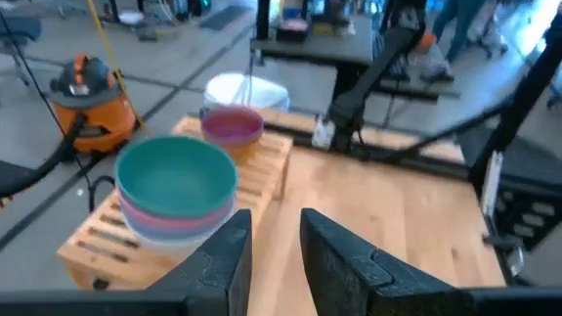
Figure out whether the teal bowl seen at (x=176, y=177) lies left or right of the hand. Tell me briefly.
For the teal bowl seen at (x=176, y=177), it's left.

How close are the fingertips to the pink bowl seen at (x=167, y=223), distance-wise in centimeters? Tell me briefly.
approx 26.3 centimetres

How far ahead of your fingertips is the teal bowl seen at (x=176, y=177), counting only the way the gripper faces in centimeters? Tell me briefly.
31.2 centimetres or so.

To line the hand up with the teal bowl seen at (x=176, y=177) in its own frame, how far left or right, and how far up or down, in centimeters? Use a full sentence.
It's 11.6 centimetres left and 10.8 centimetres down in the gripper's frame.

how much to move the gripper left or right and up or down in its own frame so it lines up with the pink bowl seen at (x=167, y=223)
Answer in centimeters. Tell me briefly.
It's 10.3 centimetres left and 12.1 centimetres down.

